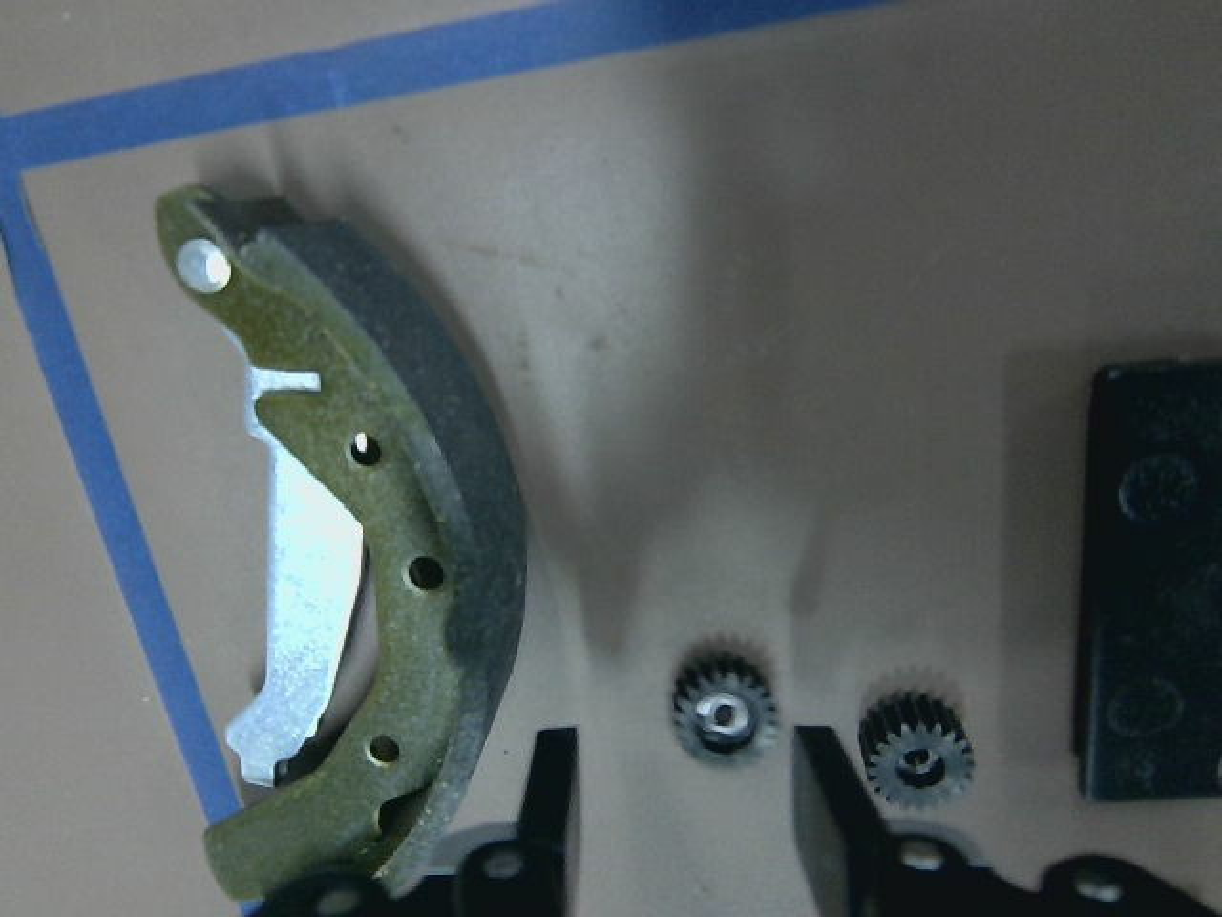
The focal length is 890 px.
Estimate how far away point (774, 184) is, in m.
0.156
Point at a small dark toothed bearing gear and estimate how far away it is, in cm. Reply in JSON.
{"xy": [722, 707], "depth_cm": 18.9}
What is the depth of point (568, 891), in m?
0.124
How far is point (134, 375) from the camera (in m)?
0.179
